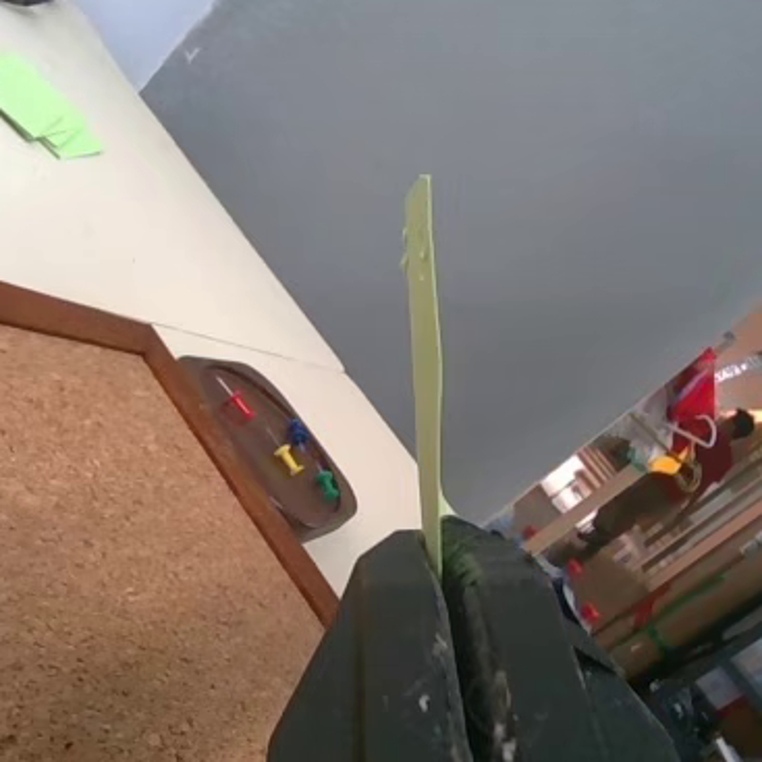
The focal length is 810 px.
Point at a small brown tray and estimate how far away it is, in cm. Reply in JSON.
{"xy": [204, 378], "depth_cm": 33.8}
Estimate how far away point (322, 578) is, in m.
0.285
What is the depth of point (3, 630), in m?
0.159
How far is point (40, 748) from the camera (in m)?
0.148
